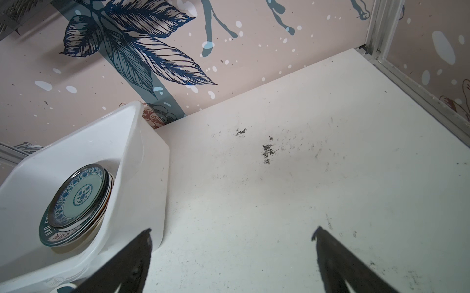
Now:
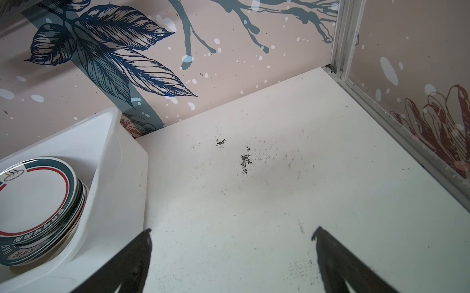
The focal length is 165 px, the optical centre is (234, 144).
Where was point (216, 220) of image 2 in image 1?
[237, 210]
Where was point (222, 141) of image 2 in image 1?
[243, 131]
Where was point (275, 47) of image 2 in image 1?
[302, 27]
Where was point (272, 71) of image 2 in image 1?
[297, 55]
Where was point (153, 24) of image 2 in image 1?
[174, 9]
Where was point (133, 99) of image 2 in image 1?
[155, 89]
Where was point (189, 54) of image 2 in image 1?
[210, 40]
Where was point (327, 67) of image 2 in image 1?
[361, 47]
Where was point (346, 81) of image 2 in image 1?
[384, 63]
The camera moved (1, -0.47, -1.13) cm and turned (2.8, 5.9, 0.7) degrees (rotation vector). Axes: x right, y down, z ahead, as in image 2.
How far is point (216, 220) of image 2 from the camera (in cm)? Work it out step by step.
In image 1: (237, 210)
Lens distortion: small
Without the rotation = (237, 210) rotated by (-2.8, -5.9, -0.7) degrees = (221, 220)
Disparity in x = 221 − 216 = 5 px, too small to triangulate
Estimated depth ≈ 32.1 cm
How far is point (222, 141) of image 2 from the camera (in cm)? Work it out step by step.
In image 1: (243, 131)
Lens distortion: small
Without the rotation = (243, 131) rotated by (-2.8, -5.9, -0.7) degrees = (226, 139)
Disparity in x = 226 − 222 = 4 px, too small to triangulate
Estimated depth ≈ 43.0 cm
